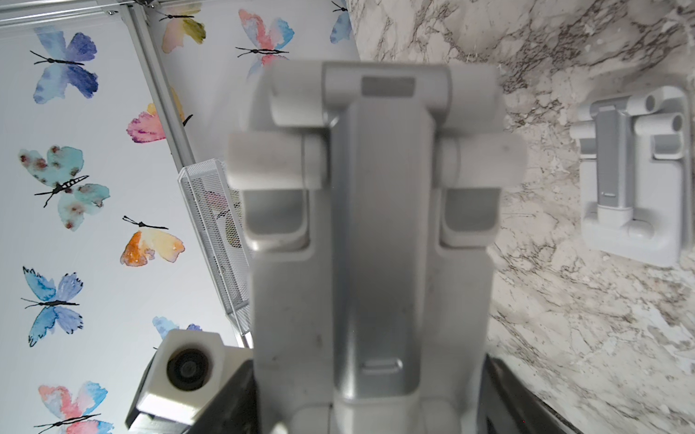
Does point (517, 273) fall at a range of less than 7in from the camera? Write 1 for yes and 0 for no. 0
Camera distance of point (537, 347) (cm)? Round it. 39cm
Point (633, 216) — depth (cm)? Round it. 21cm
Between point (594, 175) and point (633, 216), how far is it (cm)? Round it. 4cm
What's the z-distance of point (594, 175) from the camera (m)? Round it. 0.23m
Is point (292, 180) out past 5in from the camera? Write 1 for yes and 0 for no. 0
